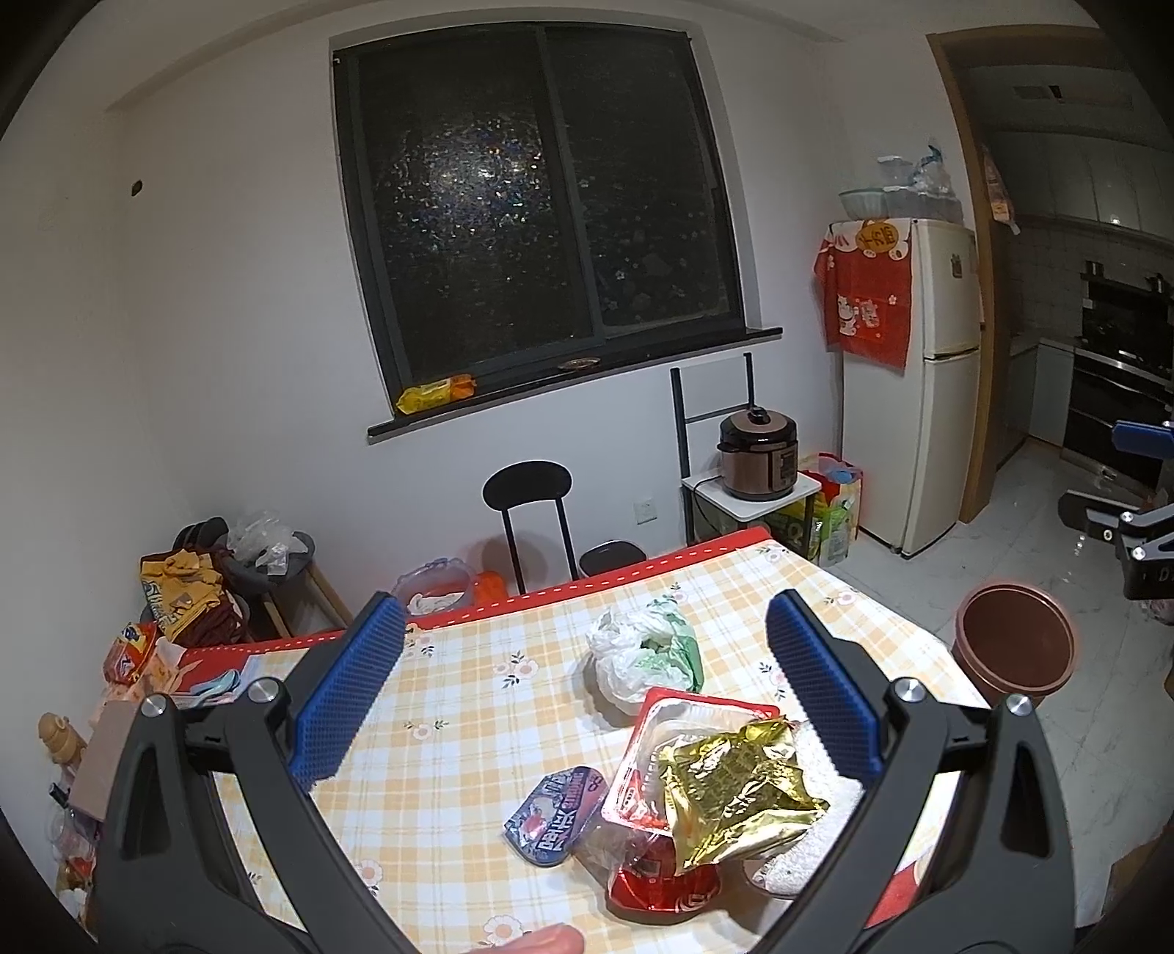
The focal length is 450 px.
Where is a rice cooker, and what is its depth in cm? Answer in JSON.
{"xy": [760, 445], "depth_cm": 135.8}
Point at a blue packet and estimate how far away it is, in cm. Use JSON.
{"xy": [556, 813], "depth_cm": 37.1}
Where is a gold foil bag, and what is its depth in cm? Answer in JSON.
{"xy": [735, 796], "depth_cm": 25.0}
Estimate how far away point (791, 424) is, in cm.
139.5
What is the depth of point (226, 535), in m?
1.066
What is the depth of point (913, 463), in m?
1.424
